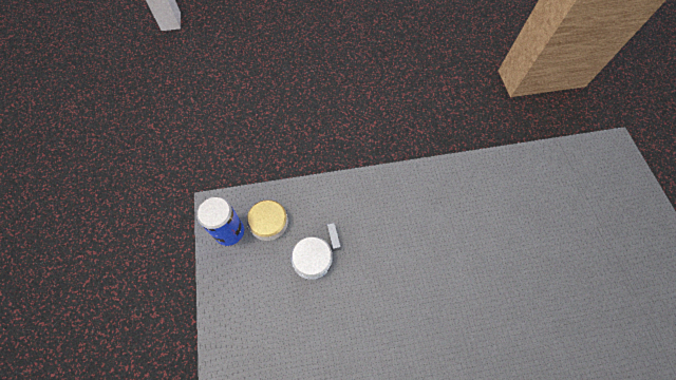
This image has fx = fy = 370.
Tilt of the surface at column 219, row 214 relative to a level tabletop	0 deg
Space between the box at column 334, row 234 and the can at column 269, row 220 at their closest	8.7 cm
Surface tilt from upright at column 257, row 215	90 deg
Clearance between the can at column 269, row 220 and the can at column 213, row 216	1.1 cm
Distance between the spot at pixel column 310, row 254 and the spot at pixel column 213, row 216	20.4 cm
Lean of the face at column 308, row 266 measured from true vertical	90 deg
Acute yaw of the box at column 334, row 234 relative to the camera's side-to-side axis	76 deg
